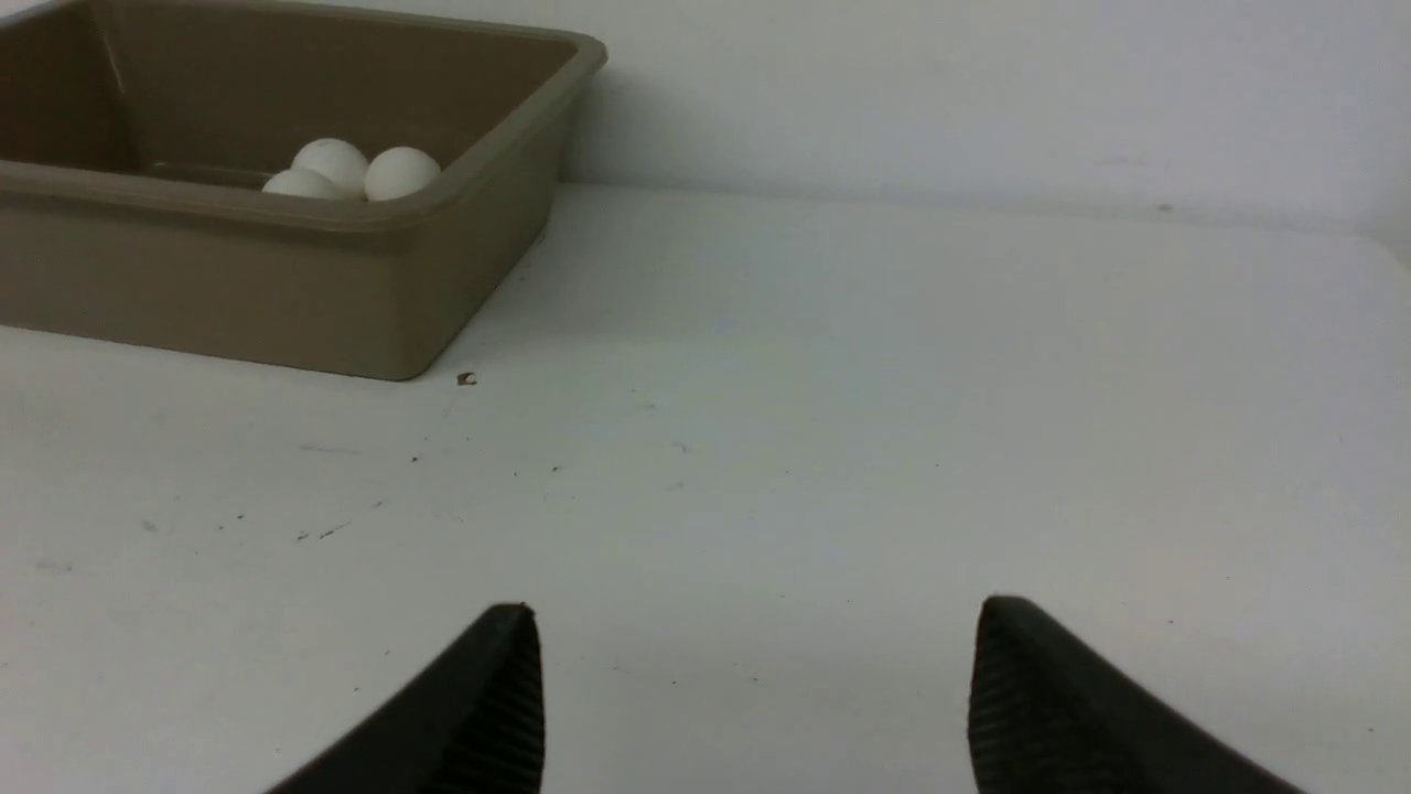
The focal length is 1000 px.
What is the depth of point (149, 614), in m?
0.318
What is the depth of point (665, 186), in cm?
59.8
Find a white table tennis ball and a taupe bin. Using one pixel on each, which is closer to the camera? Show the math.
White table tennis ball: pixel (404, 169), depth: about 51.2 cm
Taupe bin: pixel (169, 95), depth: about 56.4 cm
Comparison: 51.2 < 56.4
Answer: white table tennis ball
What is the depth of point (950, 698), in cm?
29.8
